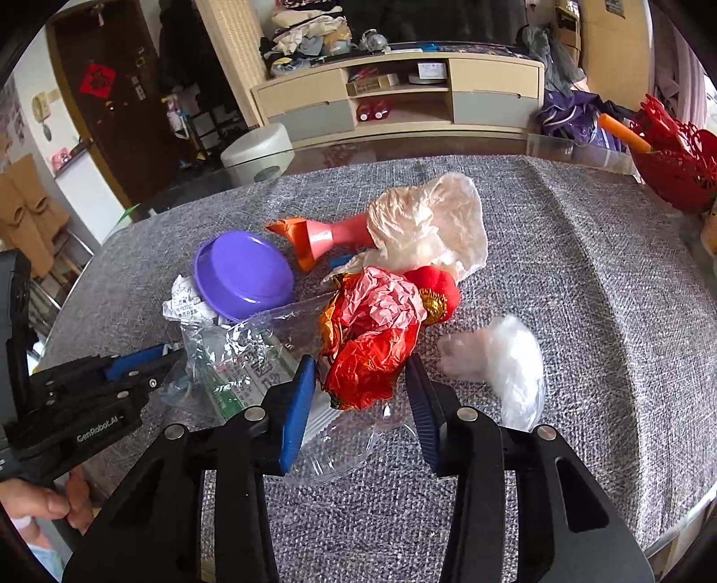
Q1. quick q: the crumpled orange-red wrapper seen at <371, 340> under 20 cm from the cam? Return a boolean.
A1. true

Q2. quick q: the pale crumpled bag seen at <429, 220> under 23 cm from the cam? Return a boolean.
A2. true

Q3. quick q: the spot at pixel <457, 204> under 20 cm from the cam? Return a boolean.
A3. true

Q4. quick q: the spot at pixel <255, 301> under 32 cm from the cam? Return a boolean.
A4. true

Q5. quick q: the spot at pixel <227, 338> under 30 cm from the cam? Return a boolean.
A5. true

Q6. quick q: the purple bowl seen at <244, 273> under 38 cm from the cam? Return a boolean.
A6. true

